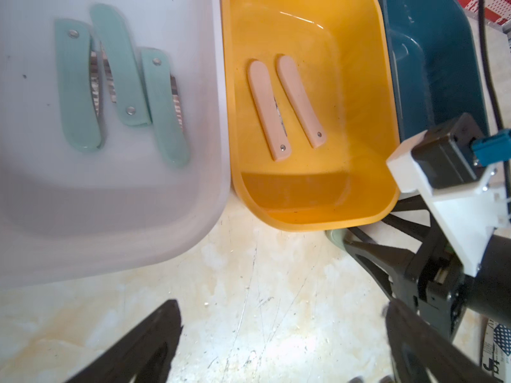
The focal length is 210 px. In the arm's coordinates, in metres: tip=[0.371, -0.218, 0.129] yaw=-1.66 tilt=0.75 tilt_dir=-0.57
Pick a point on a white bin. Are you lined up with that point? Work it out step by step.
White bin: pixel (105, 198)
Spot straight below the gripper: (232, 269)
Gap right in the picture: about -0.101 m
Gap up in the picture: about 0.057 m
Picture right, in the arm's axes = (cos(yaw), sin(yaw)) = (cos(-1.66), sin(-1.66)) = (-0.089, -0.996)
Picture up, in the arm's axes = (-sin(yaw), cos(yaw)) = (0.996, -0.089)
Move = gap right * picture right + gap up * picture up = -0.101 * (-0.089, -0.996) + 0.057 * (0.996, -0.089) = (0.066, 0.096) m
Goal = tip + move = (0.371, -0.218) + (0.066, 0.096) = (0.437, -0.122) m
Length of the move = sqrt(0.066^2 + 0.096^2) = 0.116 m
Lined up (within 0.02 m)? 0.116 >= 0.02, so no
